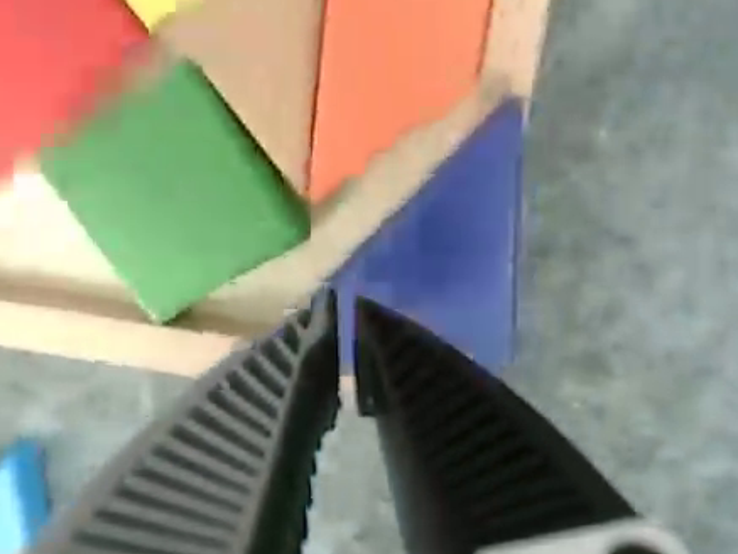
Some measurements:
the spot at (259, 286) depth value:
14.3 centimetres
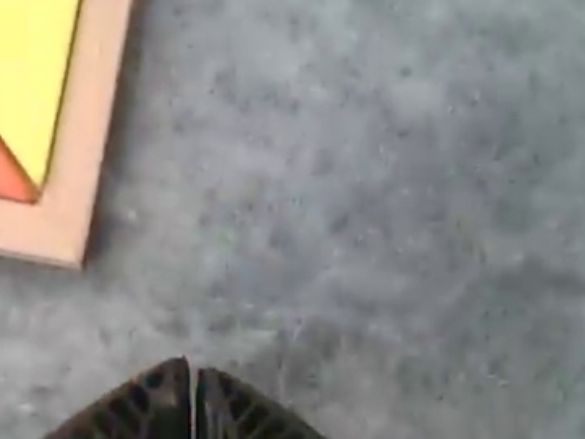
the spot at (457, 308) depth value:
15.5 centimetres
